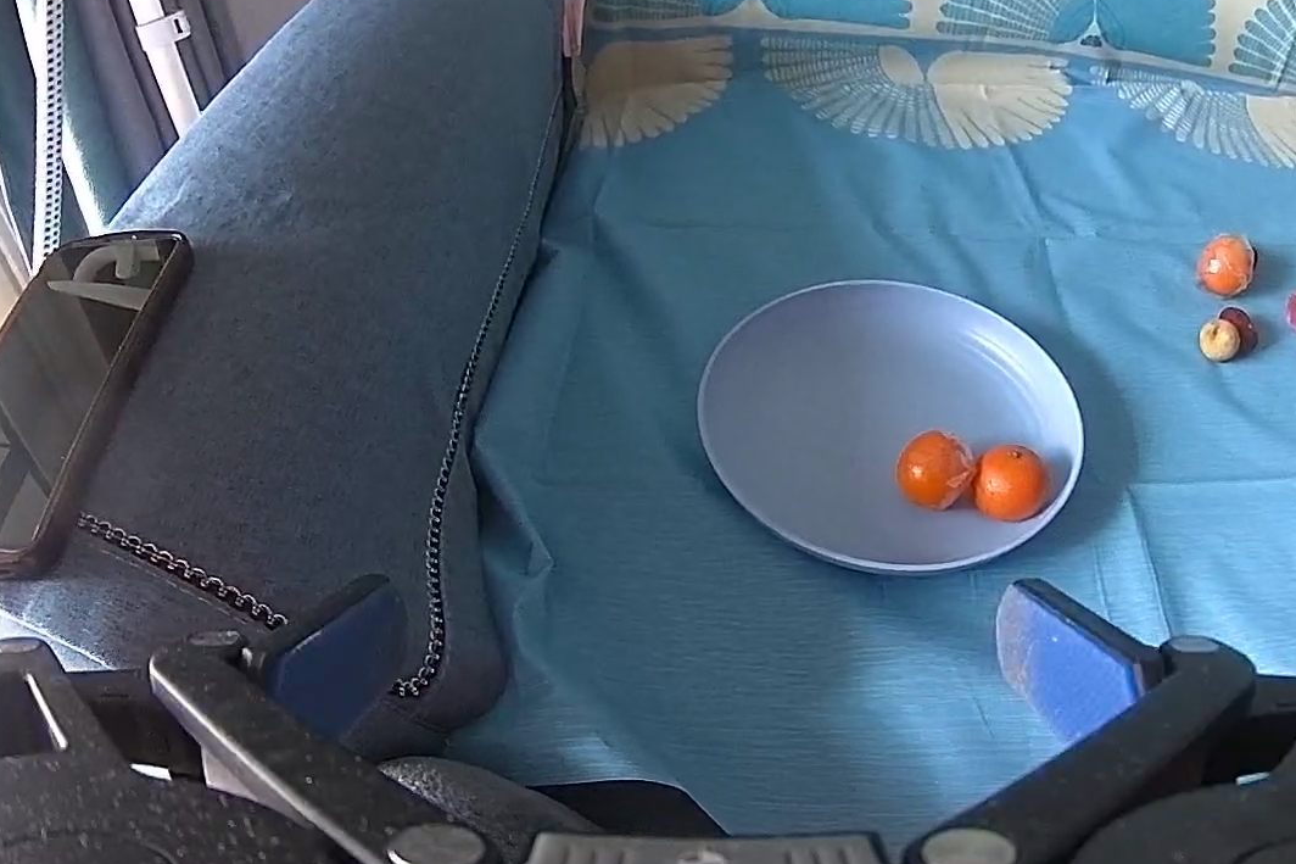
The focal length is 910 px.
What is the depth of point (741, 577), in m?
0.404
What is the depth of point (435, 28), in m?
0.530
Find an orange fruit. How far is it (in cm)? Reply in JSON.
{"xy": [932, 468], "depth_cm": 41.6}
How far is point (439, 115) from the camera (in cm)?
48.4
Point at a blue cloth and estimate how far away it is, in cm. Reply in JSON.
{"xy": [1291, 485], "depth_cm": 42.7}
